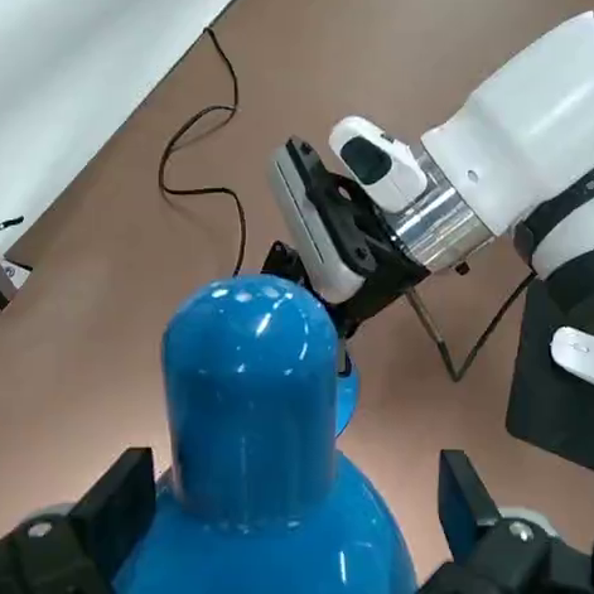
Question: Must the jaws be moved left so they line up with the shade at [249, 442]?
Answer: yes

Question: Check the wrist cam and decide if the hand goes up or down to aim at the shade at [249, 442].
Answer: up

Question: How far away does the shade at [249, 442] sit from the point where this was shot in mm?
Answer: 125 millimetres

